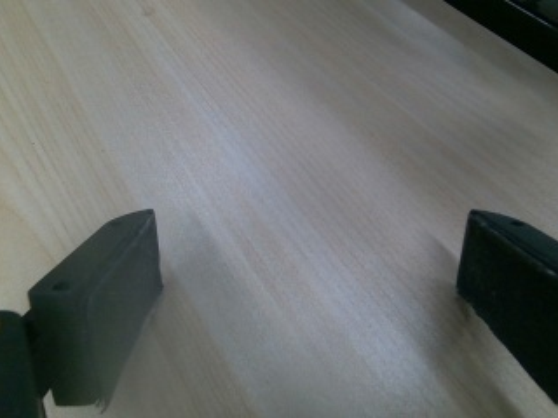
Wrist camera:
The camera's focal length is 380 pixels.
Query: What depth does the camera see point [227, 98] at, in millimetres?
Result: 135
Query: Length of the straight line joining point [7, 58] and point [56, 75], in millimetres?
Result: 25
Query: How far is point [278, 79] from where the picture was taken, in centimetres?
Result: 13.9
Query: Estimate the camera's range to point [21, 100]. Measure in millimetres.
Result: 136
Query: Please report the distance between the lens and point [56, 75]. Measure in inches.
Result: 5.6
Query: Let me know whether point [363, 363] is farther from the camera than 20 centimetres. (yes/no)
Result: No.
